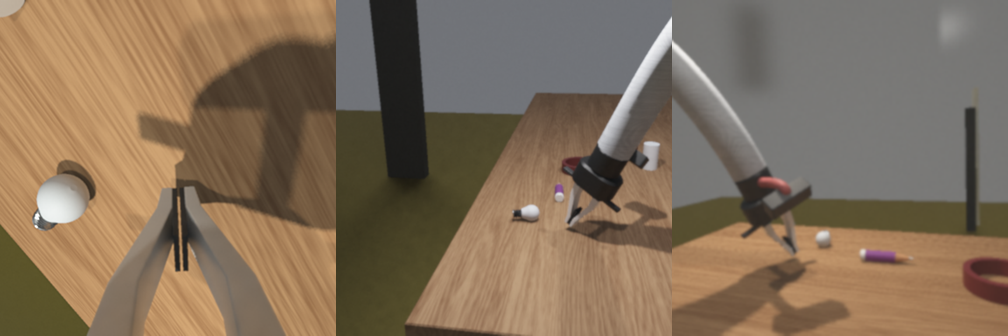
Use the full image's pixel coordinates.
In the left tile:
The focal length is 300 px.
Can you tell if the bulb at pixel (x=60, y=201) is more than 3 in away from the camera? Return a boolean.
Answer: True
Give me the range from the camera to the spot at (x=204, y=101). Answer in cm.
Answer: 13.3 cm.
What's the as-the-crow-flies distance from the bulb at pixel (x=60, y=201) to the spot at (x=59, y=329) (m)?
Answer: 2.789 m.
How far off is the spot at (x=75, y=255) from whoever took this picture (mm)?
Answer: 251 mm.
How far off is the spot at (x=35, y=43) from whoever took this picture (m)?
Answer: 0.159 m.
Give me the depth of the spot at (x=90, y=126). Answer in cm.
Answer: 17.1 cm.
